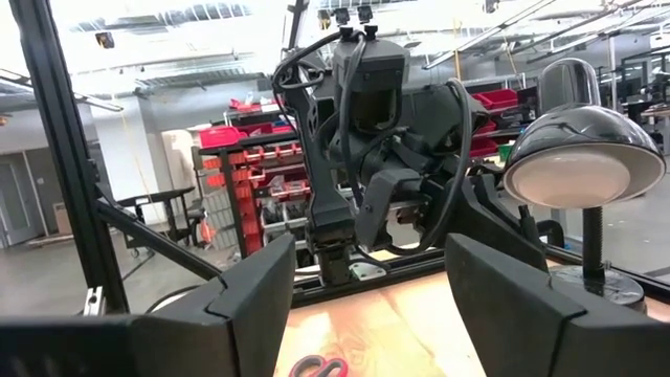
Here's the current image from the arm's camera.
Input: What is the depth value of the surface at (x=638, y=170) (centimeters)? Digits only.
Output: 29.1
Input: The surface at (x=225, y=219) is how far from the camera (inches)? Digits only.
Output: 99.0
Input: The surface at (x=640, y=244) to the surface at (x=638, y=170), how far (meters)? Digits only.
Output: 2.793
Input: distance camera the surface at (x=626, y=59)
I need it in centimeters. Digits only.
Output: 398.0
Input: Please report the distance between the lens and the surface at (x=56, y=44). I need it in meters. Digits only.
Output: 0.467
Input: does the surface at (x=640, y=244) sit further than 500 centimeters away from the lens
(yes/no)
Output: no
